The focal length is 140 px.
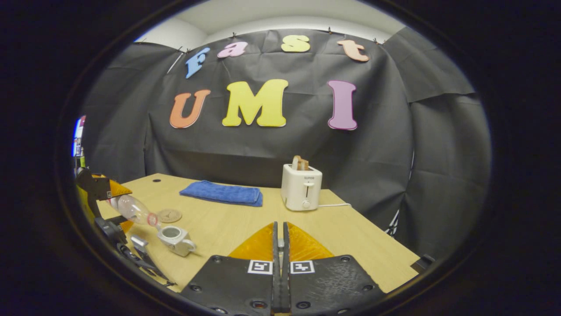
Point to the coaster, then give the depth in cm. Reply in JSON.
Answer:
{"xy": [169, 215], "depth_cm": 31.5}

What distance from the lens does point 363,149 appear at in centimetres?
64.1

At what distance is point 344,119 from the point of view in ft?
2.093

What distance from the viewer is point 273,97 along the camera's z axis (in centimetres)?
70.2

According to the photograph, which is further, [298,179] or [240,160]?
[240,160]

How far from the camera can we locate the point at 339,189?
0.704 meters

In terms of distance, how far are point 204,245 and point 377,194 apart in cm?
79.9

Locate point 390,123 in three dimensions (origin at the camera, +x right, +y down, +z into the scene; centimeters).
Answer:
(58.4, -22.8, 56.7)

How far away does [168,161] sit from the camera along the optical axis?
30.00 inches

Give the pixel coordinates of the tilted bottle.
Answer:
[133,210]

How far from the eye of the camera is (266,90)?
27.69 inches

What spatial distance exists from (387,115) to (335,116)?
0.310 metres

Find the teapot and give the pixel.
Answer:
(175, 239)

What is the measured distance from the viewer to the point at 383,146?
1.954 ft

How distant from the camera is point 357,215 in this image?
438 mm

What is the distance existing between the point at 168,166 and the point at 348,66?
1425mm

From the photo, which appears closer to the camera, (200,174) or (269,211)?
(269,211)

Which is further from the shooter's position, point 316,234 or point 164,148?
point 164,148

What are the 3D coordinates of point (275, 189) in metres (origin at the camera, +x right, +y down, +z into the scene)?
(-0.030, 0.174, 0.736)

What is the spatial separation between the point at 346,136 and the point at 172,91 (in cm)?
131.1
